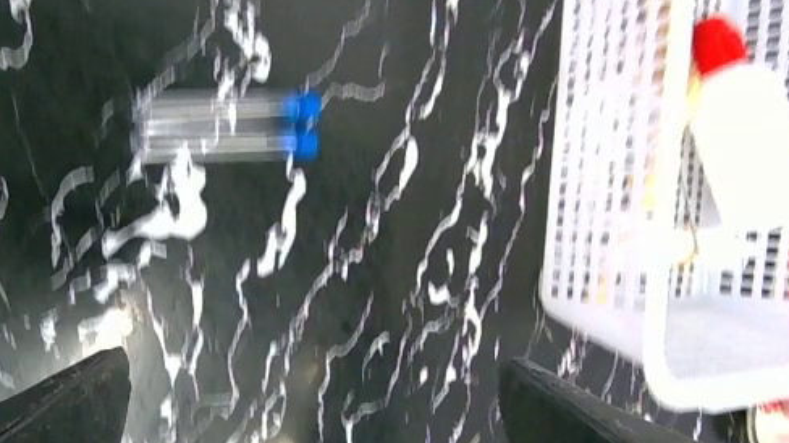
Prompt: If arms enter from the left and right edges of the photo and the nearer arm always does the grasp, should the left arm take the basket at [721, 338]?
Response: no

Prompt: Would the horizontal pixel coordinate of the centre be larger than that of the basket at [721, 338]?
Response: no

